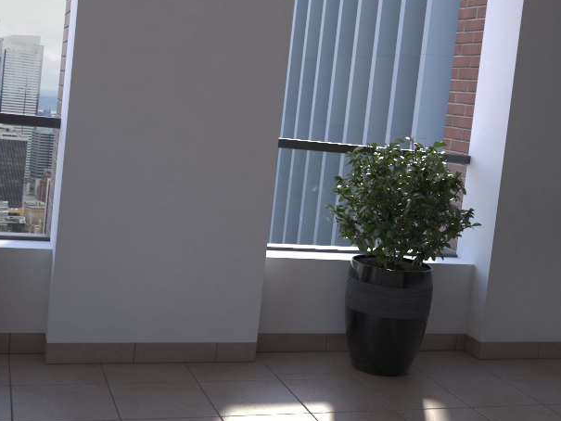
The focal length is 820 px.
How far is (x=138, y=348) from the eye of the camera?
12.9 feet

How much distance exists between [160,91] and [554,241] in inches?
93.8

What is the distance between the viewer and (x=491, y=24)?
4592mm

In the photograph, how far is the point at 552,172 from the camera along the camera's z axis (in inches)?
179

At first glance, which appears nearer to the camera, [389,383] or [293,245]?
[389,383]

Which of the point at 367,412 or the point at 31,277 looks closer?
the point at 367,412

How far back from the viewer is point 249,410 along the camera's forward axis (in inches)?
139

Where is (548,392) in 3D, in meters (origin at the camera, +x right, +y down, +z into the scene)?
(1.34, 0.91, 4.15)

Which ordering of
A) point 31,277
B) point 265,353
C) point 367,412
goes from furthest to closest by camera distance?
point 265,353 > point 31,277 > point 367,412

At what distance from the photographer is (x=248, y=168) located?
3.97 meters

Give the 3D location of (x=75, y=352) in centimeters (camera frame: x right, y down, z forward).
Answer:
(-94, 65, 385)

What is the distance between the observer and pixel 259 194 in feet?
13.2

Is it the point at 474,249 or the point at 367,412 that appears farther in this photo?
the point at 474,249

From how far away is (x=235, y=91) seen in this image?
3889 mm

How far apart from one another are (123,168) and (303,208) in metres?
1.11

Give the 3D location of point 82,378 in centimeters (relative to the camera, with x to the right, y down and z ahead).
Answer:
(-87, 73, 368)

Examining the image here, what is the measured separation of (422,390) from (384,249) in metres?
0.69

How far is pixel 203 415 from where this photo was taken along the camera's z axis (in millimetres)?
3411

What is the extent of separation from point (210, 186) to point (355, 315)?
0.97m

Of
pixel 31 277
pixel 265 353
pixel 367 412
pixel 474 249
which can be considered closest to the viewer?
pixel 367 412

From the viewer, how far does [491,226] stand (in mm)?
4516

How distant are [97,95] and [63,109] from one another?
279 millimetres

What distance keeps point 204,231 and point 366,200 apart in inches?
31.3
